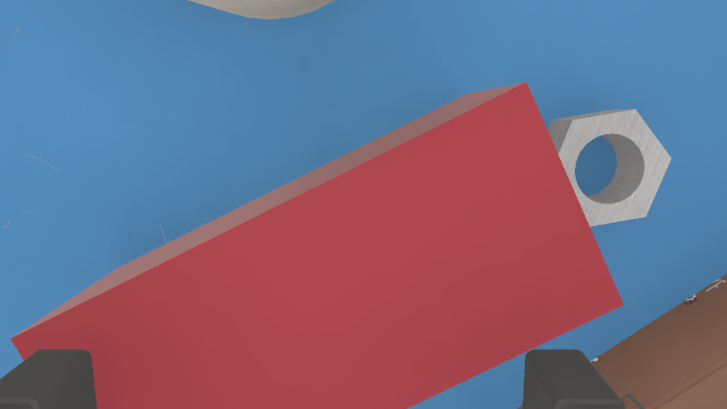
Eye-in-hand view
**Question:** Need the farther of the nut located at (632, 163) and the surface at (437, 135) from the camera. Use a full sentence.
**Answer:** As for the nut located at (632, 163) and the surface at (437, 135), the farther away is the nut located at (632, 163).

**Question:** Tell me if the surface at (382, 107) is beyond 82 mm from the camera. Reply YES or NO.
**Answer:** YES

**Question:** Report the depth value at the block located at (354, 276). I need it in millimeters. Use a full sentence.
**Answer:** In camera coordinates, the block located at (354, 276) has a depth of 100 mm.

**Question:** How far is the surface at (643, 392) from where the picture was taken? I need it in millimeters. Use a full sentence.
**Answer:** The picture puts the surface at (643, 392) at a depth of 133 mm.

**Question:** How big is the depth gap between the surface at (103, 157) and the surface at (174, 350)? I need it in millimeters. Use a full sentence.
**Answer:** Behind the surface at (174, 350), at a greater camera distance, sits the surface at (103, 157), by 42 mm.

